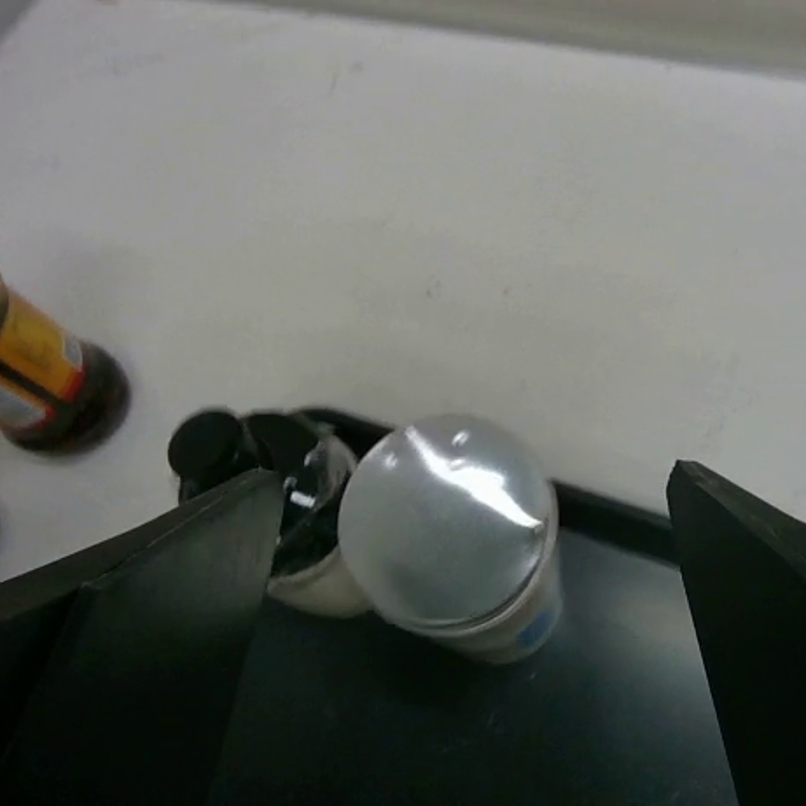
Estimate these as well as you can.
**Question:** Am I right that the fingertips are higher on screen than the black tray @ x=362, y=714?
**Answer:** yes

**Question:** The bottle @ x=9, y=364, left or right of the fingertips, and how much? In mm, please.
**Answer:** 211 mm left

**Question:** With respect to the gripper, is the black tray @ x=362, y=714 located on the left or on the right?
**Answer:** left

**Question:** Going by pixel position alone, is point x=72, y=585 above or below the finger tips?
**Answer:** below

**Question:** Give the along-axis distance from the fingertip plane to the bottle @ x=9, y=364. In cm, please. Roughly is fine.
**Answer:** 12 cm

